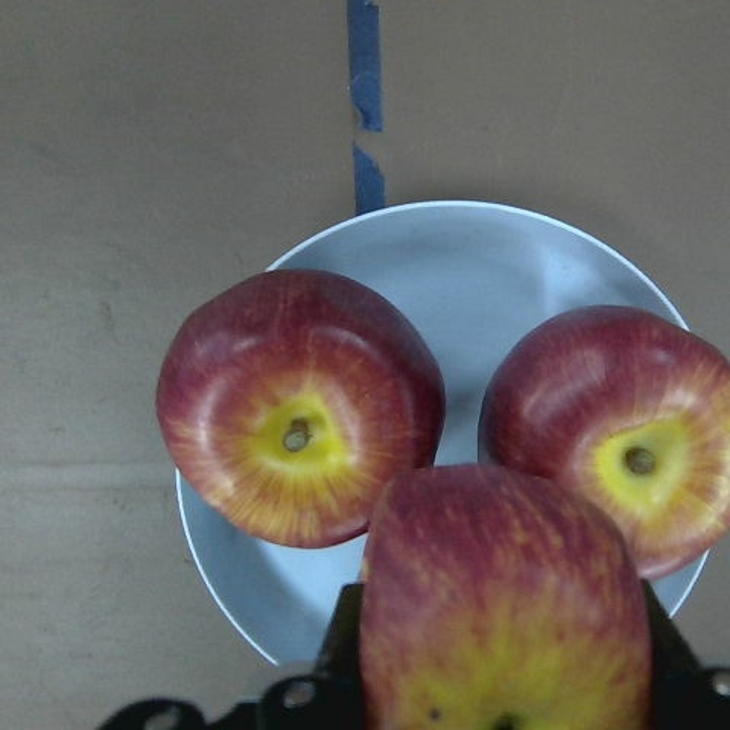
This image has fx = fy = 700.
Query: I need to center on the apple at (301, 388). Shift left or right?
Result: Left
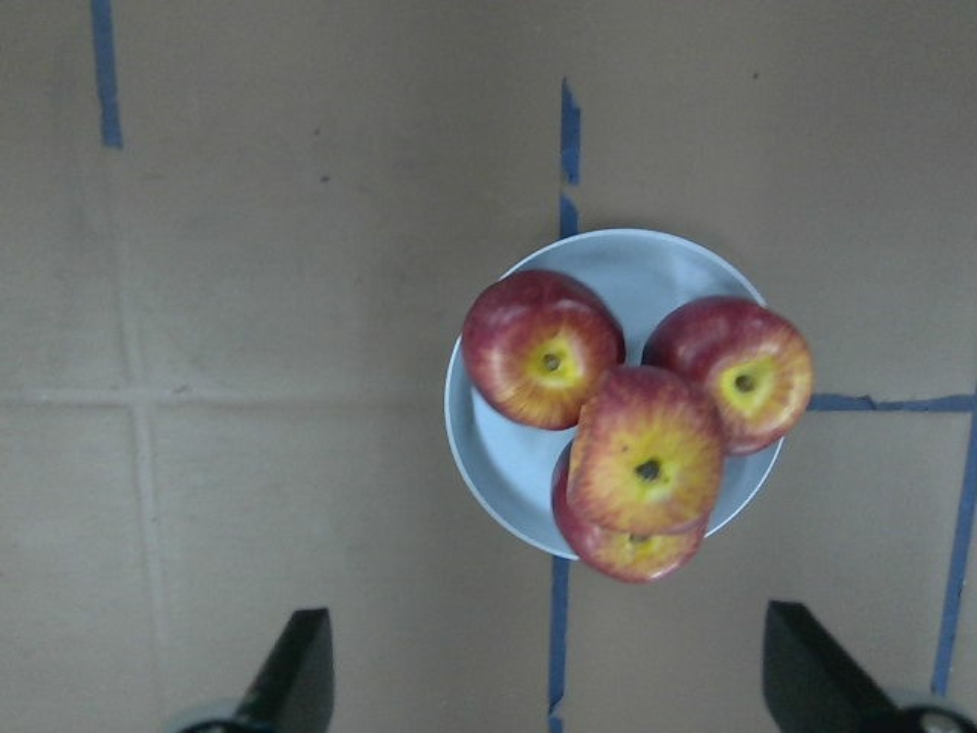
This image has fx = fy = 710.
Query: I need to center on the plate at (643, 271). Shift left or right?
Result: Right
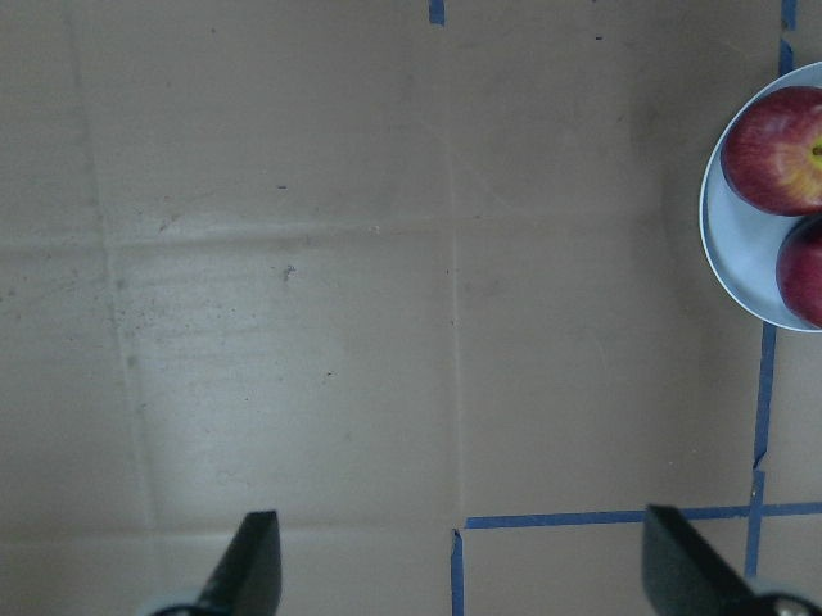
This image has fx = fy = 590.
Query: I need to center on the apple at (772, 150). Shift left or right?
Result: Right
